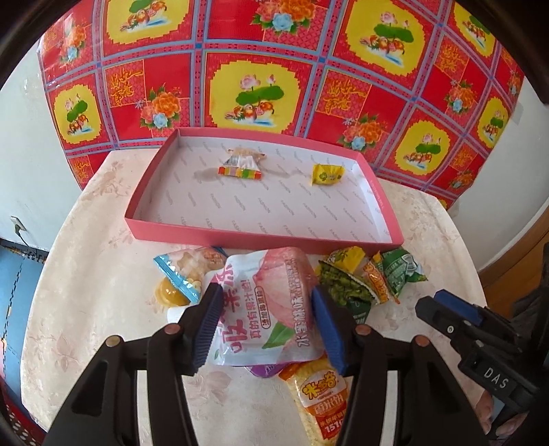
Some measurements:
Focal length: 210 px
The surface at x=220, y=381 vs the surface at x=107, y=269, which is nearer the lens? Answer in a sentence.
The surface at x=220, y=381 is nearer the lens.
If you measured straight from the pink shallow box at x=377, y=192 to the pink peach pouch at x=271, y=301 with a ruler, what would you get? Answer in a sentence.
It comes to 219mm.
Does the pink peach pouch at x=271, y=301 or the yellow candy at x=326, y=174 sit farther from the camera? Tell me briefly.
Probably the yellow candy.
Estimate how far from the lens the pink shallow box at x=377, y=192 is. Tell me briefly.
246mm from the camera.
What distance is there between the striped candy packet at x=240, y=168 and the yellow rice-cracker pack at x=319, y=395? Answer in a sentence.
It comes to 239mm.
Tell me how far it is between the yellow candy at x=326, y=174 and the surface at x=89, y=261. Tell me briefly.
Roughly 283mm.
